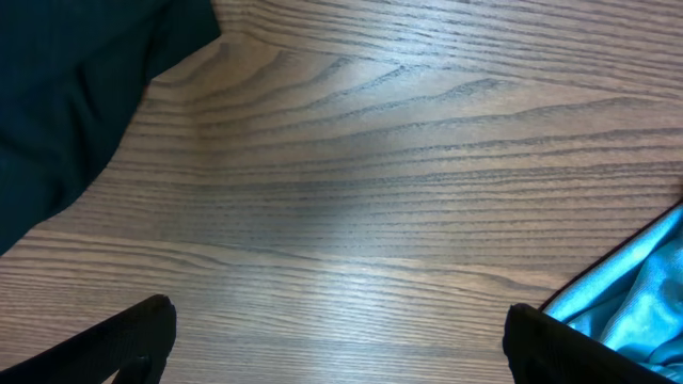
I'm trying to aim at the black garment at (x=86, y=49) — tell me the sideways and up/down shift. 4.6 in to the left, 2.4 in up
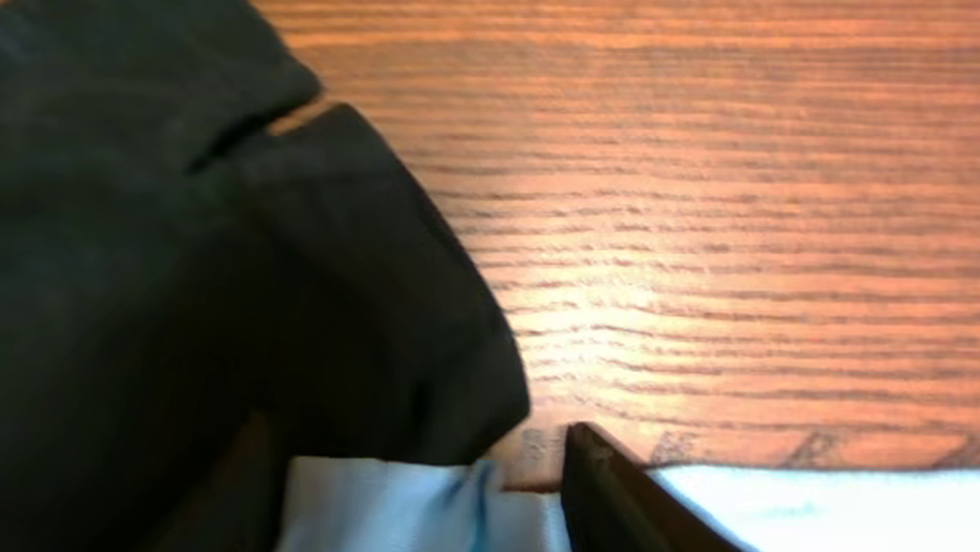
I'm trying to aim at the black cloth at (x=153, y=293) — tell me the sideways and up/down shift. 2.1 in to the left, 0.3 in up
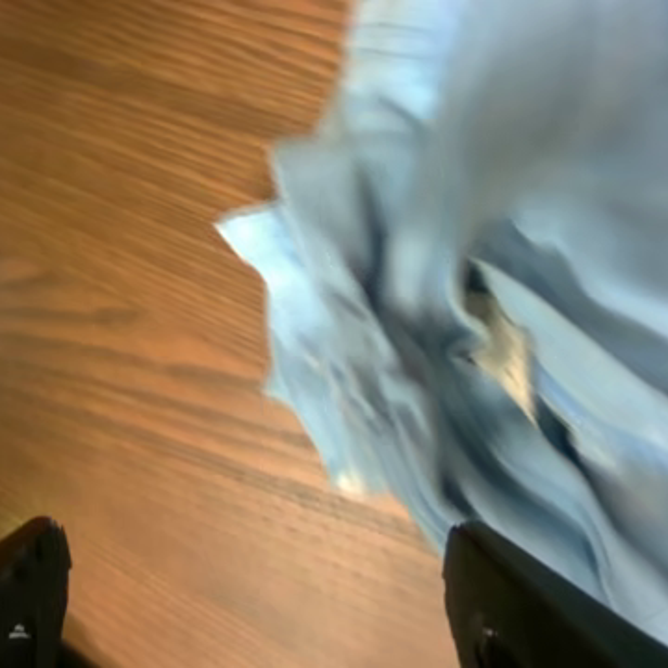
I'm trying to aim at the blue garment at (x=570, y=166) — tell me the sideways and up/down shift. 2.8 in to the right, 1.9 in up
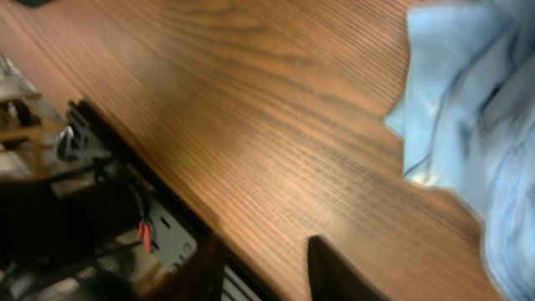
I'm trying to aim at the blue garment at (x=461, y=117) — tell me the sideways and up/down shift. 4.8 in to the right, 0.8 in up
